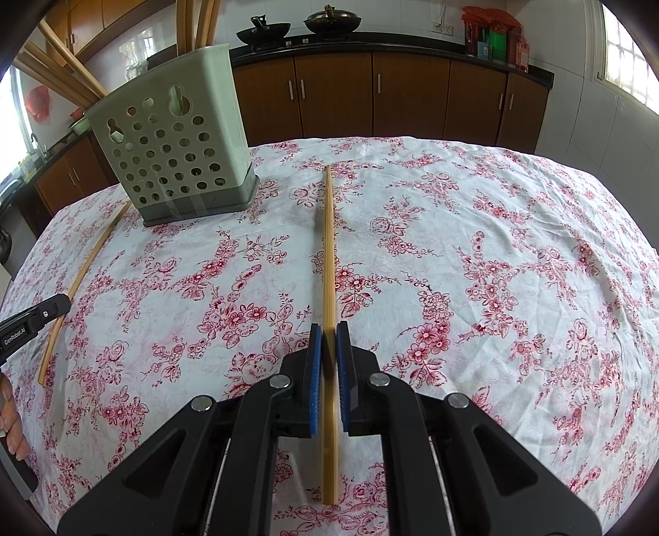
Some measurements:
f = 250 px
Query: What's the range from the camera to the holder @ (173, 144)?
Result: 6.2 in
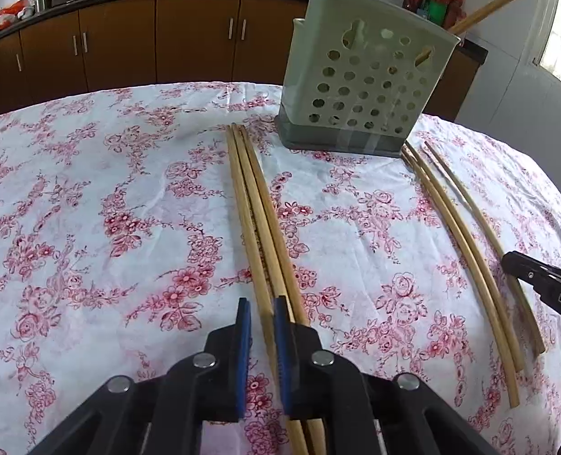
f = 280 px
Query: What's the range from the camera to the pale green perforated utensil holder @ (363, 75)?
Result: 7.6 in
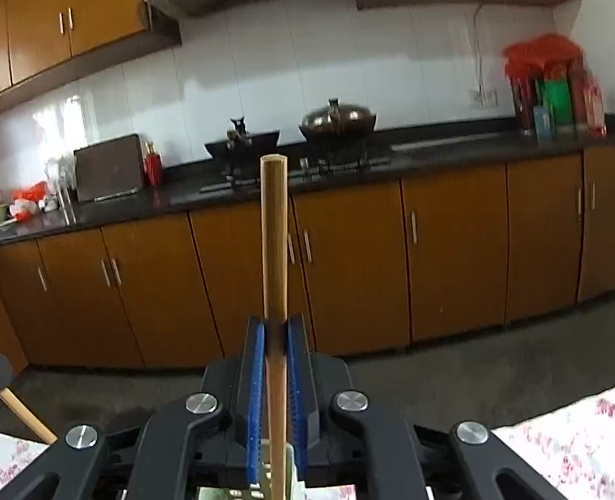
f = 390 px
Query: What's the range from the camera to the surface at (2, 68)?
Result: 53.6 in
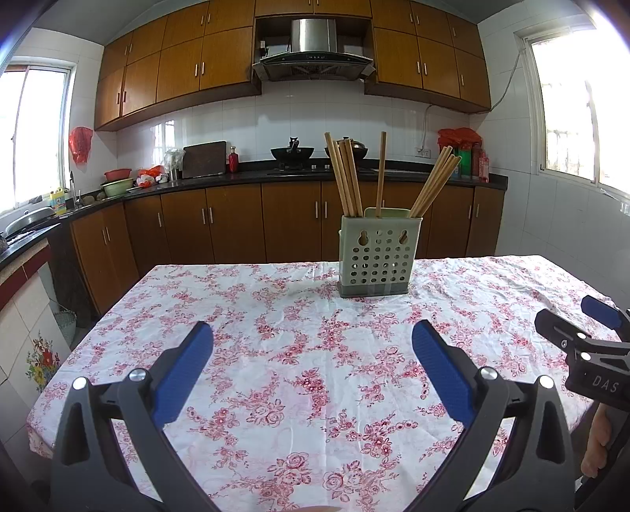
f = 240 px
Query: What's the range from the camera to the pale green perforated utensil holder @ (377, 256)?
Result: 15.6 in
